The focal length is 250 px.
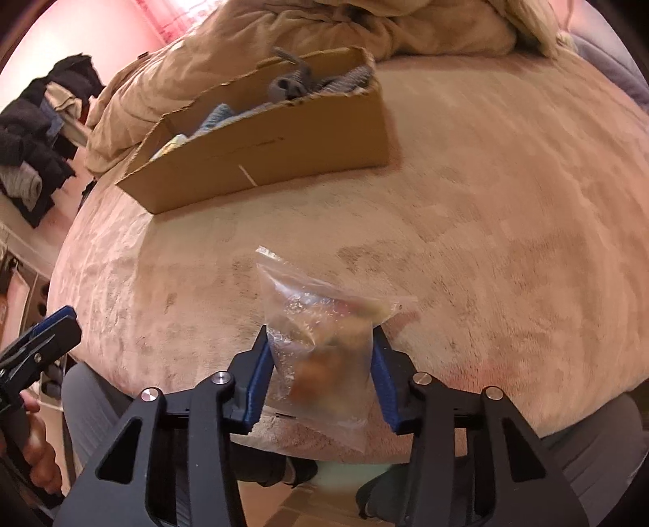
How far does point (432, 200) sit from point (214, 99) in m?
0.256

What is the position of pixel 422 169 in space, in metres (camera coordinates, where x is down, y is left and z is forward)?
(-0.070, -0.074, 0.161)

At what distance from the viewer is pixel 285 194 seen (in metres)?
0.188

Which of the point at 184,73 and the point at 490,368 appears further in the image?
the point at 184,73

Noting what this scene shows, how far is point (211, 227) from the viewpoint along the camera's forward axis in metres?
0.199

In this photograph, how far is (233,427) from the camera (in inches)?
2.49

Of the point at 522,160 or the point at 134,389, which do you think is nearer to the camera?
the point at 522,160

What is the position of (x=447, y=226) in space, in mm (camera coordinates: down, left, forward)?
(-24, -76, 136)

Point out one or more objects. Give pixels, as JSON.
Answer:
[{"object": "clear plastic bag", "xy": [320, 324]}]

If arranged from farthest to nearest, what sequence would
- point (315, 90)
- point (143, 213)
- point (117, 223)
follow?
point (117, 223) → point (143, 213) → point (315, 90)

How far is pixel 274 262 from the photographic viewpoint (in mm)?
122

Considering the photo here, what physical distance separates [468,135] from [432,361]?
181mm

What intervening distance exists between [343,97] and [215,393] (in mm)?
156

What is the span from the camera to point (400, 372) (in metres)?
0.081

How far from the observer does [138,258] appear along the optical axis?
0.218 metres

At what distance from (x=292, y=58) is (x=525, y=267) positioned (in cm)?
22.1

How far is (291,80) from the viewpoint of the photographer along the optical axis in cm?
14.2

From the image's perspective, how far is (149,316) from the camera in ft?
0.605
